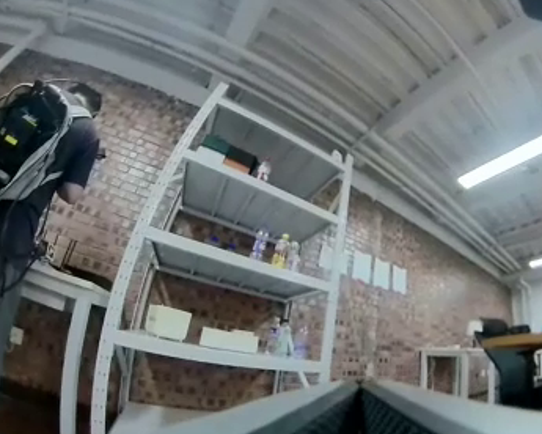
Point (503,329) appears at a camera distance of 113 centimeters.
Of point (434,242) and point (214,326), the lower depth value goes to point (214,326).
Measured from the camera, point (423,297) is 207 centimeters away.
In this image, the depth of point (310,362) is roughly 94 centimeters.
